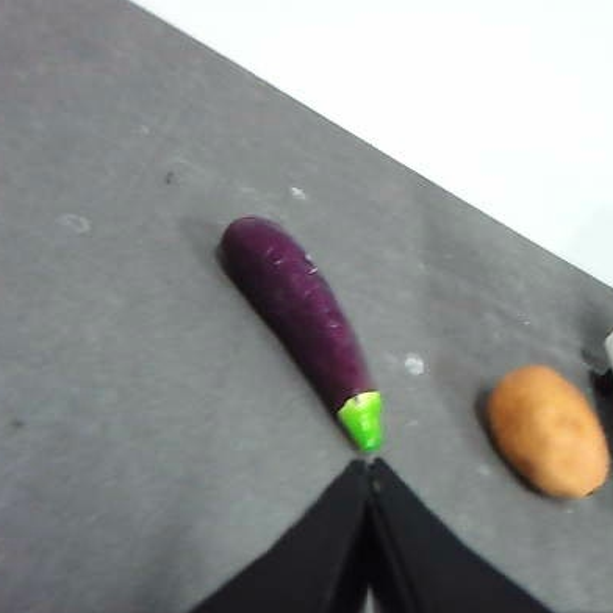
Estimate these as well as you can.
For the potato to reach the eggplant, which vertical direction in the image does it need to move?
up
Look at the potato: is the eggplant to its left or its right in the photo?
left
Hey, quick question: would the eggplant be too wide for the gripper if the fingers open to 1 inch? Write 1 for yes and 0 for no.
1
